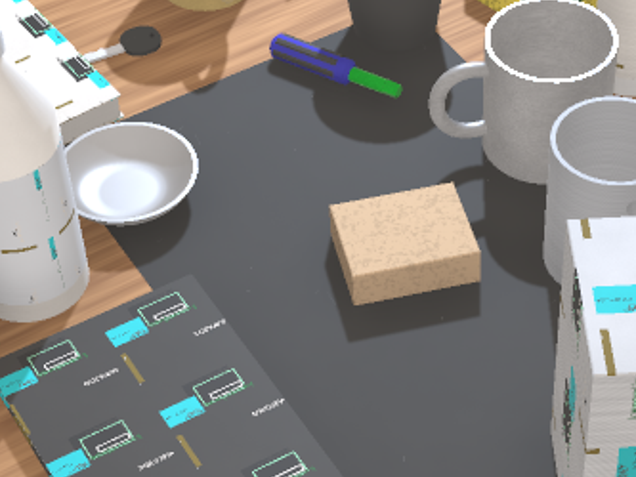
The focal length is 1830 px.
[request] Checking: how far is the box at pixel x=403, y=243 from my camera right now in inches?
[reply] 43.2 in
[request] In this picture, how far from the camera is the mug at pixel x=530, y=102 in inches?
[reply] 44.0 in
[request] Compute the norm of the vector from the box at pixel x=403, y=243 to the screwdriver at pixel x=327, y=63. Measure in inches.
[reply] 7.3 in
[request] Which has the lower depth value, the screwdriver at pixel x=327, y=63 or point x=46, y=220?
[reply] point x=46, y=220
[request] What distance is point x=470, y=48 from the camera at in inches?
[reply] 49.6 in
